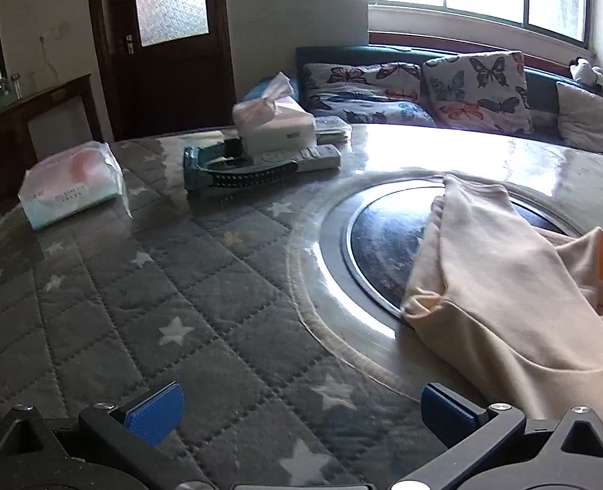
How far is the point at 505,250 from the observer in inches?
10.30

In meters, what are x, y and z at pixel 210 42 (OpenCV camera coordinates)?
(-0.566, -1.310, 2.057)

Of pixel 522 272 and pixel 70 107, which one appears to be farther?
pixel 70 107

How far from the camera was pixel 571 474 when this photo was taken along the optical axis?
48mm

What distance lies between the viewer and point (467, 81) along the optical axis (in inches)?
68.06

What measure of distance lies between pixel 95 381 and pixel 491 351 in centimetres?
23.1

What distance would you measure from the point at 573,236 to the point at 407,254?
20.0cm

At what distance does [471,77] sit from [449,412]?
6.833 feet

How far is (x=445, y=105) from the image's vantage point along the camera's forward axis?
1.780 m

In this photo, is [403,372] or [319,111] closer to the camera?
[403,372]

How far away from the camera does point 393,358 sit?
200mm

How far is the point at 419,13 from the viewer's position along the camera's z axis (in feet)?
7.330

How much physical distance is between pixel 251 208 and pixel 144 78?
2.377 m

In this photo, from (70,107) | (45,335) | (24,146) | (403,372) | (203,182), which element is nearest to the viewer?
(403,372)

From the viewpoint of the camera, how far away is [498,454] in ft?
0.221

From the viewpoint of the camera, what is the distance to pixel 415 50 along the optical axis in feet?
6.039

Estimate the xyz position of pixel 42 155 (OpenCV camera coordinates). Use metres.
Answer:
(-1.713, -0.661, 1.986)

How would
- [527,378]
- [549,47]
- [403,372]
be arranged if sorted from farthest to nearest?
[549,47], [403,372], [527,378]

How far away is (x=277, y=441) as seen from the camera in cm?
16.0

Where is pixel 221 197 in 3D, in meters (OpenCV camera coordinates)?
(-0.083, -0.050, 0.379)

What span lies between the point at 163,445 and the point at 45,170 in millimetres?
364

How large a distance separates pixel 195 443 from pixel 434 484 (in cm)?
14.0

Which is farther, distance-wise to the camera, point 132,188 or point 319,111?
point 319,111
